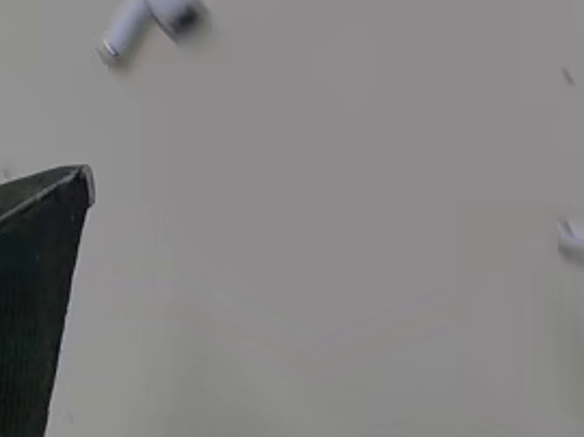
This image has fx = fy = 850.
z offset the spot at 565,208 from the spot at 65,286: 9.5 cm.
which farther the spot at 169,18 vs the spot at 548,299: The spot at 169,18.
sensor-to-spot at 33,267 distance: 8.5 cm.
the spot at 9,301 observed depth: 7.9 cm.
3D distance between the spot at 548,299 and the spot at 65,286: 10.8 cm.
